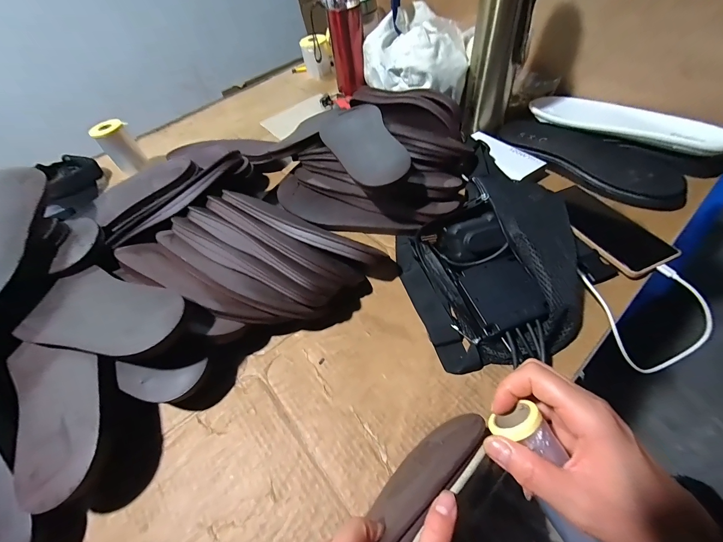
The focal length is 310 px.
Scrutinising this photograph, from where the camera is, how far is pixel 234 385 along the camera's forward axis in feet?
1.175

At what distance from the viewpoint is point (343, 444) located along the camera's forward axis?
0.307m

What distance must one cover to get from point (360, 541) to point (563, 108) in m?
0.704

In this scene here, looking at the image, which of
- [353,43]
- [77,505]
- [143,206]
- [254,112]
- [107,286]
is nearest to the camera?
[77,505]

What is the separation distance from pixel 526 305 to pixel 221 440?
13.93 inches

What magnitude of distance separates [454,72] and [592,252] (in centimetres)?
37.2

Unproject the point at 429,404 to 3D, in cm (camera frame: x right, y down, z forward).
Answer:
(7.2, 14.1, 32.3)

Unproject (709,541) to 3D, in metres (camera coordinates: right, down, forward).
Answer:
(0.197, 0.153, 0.173)

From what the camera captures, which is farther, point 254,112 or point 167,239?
point 254,112

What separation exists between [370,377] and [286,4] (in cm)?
203.4

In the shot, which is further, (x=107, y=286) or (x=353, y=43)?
(x=353, y=43)

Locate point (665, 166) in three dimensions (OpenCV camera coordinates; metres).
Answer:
(0.454, -0.156, 0.456)

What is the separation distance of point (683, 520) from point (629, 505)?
32 mm

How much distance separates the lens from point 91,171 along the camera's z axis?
2.171 feet

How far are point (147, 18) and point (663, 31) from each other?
1.884 meters

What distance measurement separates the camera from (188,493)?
298 millimetres

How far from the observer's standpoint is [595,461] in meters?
0.183

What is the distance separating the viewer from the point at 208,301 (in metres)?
0.353

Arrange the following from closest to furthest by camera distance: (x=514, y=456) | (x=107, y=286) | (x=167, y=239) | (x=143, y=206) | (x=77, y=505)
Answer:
(x=514, y=456) < (x=77, y=505) < (x=107, y=286) < (x=167, y=239) < (x=143, y=206)

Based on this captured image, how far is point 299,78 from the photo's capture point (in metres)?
0.869

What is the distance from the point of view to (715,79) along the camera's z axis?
17.99 inches

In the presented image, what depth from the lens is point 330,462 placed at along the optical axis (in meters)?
0.298

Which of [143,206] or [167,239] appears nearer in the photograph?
[167,239]
